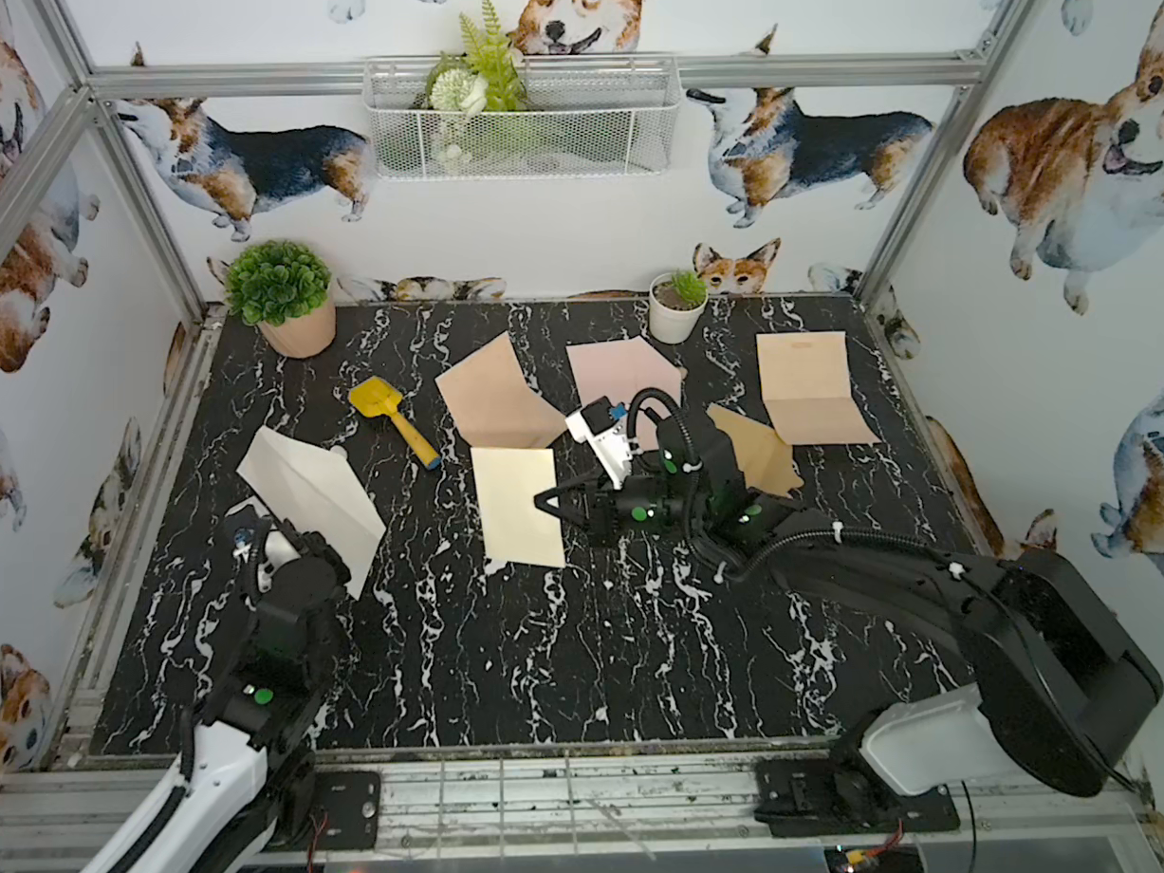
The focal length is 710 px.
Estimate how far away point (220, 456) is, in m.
1.050
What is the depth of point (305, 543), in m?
0.747
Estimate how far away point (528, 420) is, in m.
1.095
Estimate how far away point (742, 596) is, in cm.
90.4
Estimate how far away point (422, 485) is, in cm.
101.6
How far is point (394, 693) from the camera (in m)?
0.830
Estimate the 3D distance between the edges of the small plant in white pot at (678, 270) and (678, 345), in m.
0.134
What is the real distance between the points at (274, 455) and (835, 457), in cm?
79.0
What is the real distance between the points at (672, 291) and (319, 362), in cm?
58.5
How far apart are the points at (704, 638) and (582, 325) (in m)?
0.542
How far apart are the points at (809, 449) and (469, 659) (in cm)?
57.7
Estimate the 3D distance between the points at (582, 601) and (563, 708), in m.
0.131
